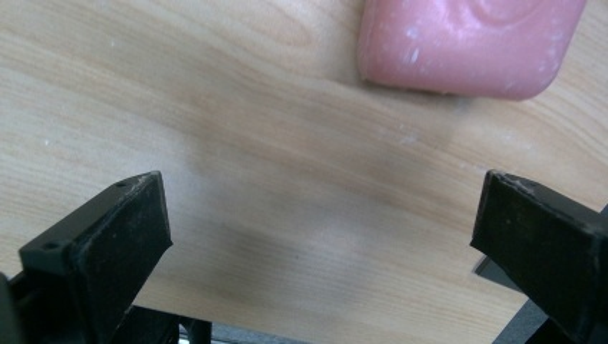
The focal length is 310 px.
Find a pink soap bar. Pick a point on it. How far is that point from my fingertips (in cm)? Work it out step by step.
Where the fingertips would meet: at (327, 195), depth ≈ 11.2 cm
Pink soap bar: at (461, 46), depth ≈ 7.3 cm
Ahead = object depth - fingertip depth = 7.3 - 11.2 = -3.9 cm
Right of the fingertips ≈ 2.8 cm
Down from the fingertips ≈ -3.8 cm
Total distance = sqrt(ahead^2 + right^2 + down^2) = sqrt((-3.9)^2 + 2.8^2 + (-3.8)^2) = 6.1 cm
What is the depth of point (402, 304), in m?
0.140
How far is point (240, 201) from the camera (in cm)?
11.4
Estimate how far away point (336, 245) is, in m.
0.125
